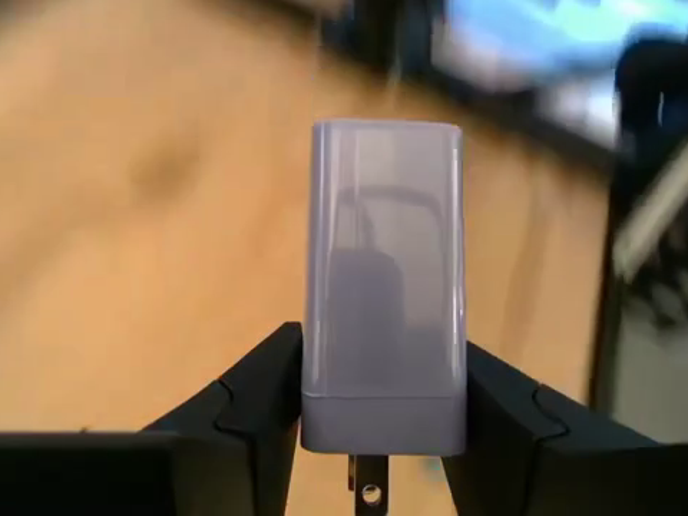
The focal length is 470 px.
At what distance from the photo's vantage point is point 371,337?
0.078 meters

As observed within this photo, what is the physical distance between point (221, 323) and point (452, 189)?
34.0 centimetres

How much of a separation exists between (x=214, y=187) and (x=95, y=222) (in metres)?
0.115

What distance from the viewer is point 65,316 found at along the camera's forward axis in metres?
0.360

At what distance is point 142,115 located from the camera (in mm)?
483

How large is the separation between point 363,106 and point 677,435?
0.478 meters

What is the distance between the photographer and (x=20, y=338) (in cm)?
34.2

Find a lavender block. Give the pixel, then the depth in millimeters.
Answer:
(384, 258), 80 millimeters

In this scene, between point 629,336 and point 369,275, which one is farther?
point 629,336

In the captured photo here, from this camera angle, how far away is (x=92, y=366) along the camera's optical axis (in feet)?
1.138

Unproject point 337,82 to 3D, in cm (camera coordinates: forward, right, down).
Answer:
(58.6, -0.9, -22.1)

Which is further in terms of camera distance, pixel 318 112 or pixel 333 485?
pixel 318 112

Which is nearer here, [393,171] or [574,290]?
[393,171]

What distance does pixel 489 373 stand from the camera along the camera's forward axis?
0.263ft

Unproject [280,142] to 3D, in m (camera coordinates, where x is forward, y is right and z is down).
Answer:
(0.512, -0.071, -0.128)

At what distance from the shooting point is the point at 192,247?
42.0 centimetres

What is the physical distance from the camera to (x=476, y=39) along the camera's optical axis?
2.320 feet

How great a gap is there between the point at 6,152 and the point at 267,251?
26.4cm
